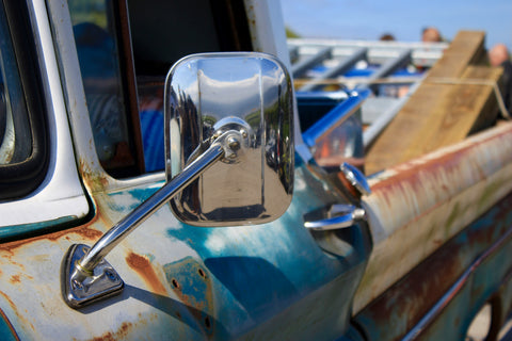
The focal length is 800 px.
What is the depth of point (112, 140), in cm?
110.2
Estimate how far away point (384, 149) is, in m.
2.484
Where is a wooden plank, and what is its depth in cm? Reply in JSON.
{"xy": [438, 106], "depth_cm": 276.8}
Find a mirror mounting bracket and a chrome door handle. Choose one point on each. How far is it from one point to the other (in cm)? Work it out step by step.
Mirror mounting bracket: pixel (93, 262), depth ≈ 90.4 cm
Chrome door handle: pixel (338, 220), depth ≈ 124.5 cm
Offset in the image plane ≈ 31.3 cm
Depth offset = 124.5 − 90.4 = 34.1 cm
Distance = √(offset in the image plane² + depth offset²) = √(31.3² + 34.1²) = 46.3 cm
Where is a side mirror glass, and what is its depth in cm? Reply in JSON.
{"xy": [251, 129], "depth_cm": 93.1}
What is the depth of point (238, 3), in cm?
126.8
